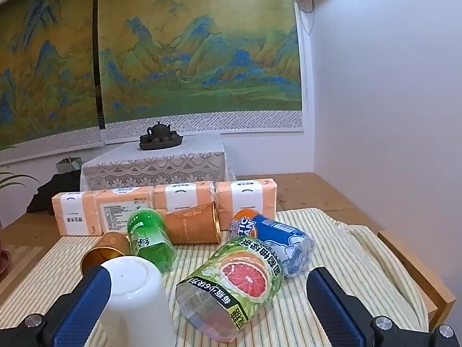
Need the closer of the landscape mural at pixel column 196, row 21 and the green bottle to the camera. Answer: The green bottle.
Let's figure out how wide the green bottle is. Roughly is fine. Answer: Approx. 6 cm.
